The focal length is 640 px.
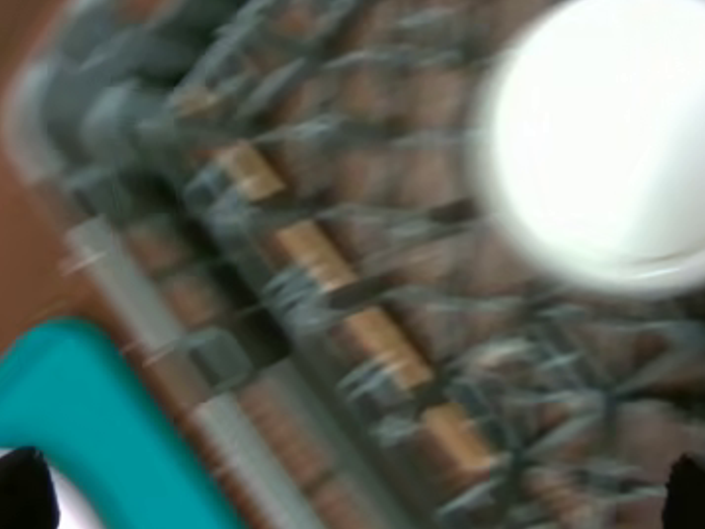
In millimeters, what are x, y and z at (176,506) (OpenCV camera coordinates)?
(-109, 150, 401)

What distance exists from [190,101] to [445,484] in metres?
0.243

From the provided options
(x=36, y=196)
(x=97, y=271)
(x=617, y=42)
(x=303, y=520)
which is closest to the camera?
(x=617, y=42)

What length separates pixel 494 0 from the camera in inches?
11.47

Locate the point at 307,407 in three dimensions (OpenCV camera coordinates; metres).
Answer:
(-0.021, 0.066, 0.299)

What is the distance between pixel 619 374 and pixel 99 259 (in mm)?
235

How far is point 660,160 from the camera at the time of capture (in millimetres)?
195

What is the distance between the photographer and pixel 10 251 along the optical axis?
1.443ft

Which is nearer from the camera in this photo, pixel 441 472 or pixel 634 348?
pixel 634 348

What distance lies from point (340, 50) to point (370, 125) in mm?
42

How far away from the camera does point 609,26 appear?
0.641ft

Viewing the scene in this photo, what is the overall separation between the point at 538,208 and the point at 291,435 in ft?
0.474

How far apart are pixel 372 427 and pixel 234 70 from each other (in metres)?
0.202

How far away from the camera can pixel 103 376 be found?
411 mm

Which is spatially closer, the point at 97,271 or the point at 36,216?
the point at 97,271

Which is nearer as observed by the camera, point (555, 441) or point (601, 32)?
point (601, 32)

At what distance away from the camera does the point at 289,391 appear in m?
0.298

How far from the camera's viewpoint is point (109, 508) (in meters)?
0.422

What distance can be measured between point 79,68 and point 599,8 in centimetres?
22.6

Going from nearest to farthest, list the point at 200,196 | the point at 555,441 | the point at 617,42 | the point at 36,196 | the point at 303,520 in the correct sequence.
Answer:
the point at 617,42, the point at 303,520, the point at 555,441, the point at 200,196, the point at 36,196

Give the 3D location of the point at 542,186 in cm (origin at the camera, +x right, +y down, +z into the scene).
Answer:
(6.2, -2.6, 20.9)

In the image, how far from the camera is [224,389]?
0.267m

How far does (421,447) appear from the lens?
0.322 metres
